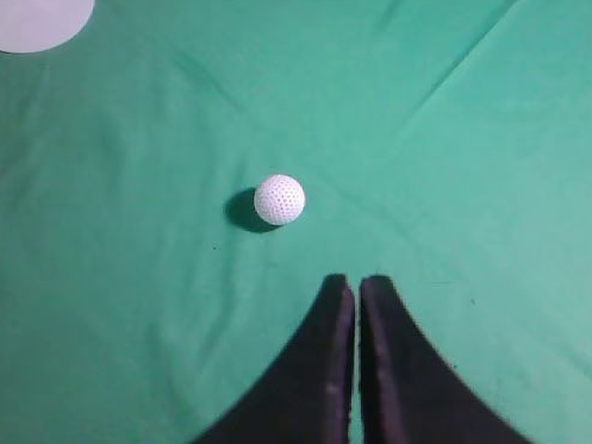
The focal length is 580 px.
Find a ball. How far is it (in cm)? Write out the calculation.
Pixel: (279, 195)
Endpoints: (261, 218), (297, 182)
Span in pixels = √((297 − 261)² + (218 − 182)²) = 51 px
Actual span ≈ 4.0 cm
Depth = focal length × actual span / span in pixels = 580 × 4.0 / 51 = 45.5 cm
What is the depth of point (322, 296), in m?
0.103
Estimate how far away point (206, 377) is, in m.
0.422
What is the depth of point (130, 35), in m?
0.570
